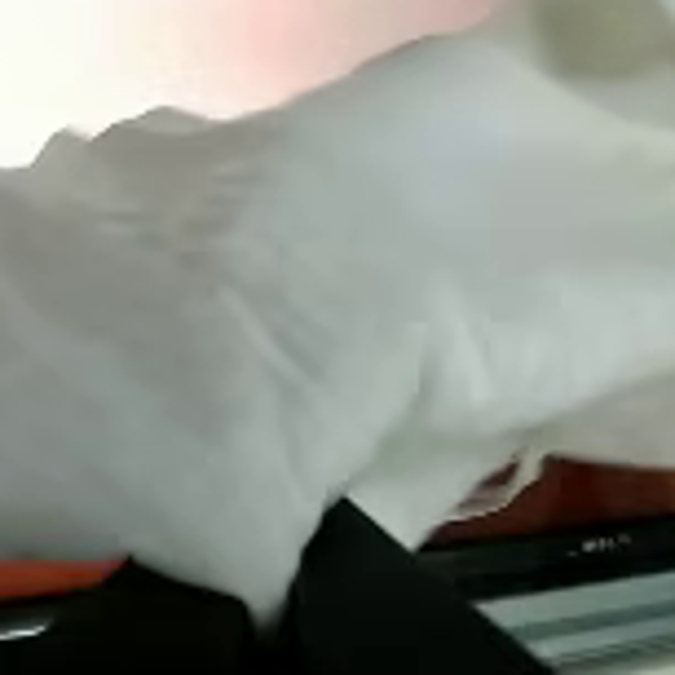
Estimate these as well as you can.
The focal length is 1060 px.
* **the point at (116, 86) range from camera:** 380 mm
* **the point at (218, 6) distance to camera:** 390 mm
* **farther target (the point at (650, 544), the point at (99, 63)):** the point at (650, 544)
* **the point at (183, 28) camera range:** 389 mm
* **d(the point at (646, 496), the point at (116, 86)):** 293 mm
* **the point at (544, 633) observed depth:** 469 mm
* **the point at (646, 496) z distance from camera:** 489 mm
* **range the point at (183, 28) to the point at (218, 6):** 15 mm
